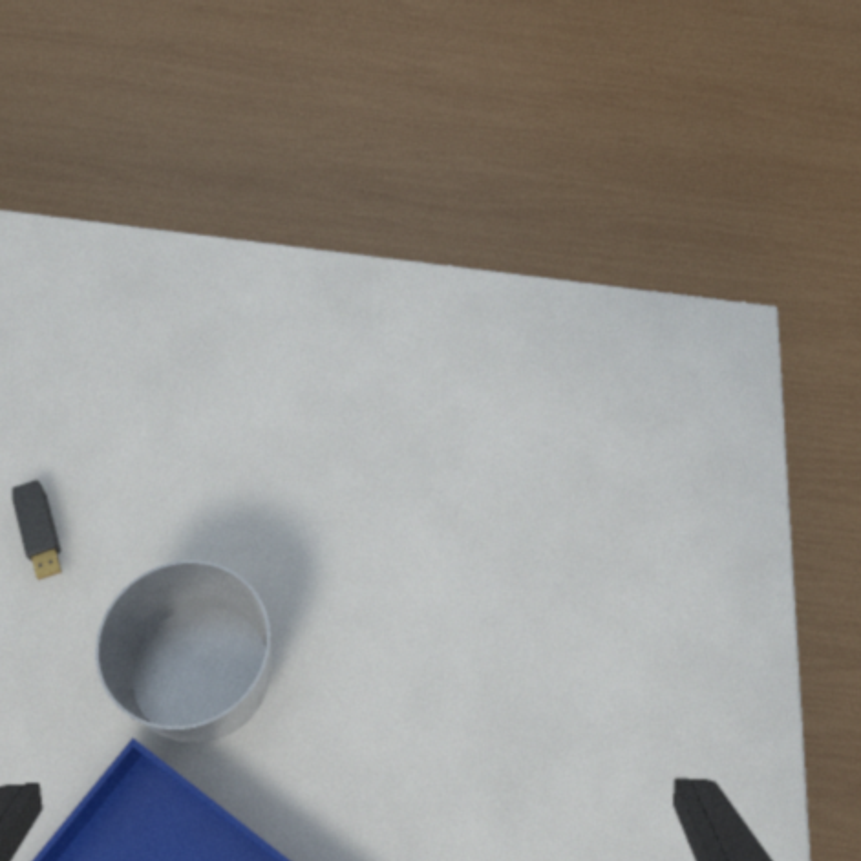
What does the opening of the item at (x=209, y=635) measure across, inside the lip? 0.074 m
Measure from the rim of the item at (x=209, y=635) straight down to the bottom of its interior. 0.051 m
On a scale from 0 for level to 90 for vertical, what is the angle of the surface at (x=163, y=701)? 0 degrees
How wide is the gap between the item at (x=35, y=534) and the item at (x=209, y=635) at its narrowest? 0.055 m
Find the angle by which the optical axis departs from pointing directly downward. 28 degrees
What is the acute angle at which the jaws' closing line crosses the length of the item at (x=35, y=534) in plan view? 68 degrees
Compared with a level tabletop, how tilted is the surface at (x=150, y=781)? 0 degrees
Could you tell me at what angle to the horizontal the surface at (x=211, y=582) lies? 86 degrees
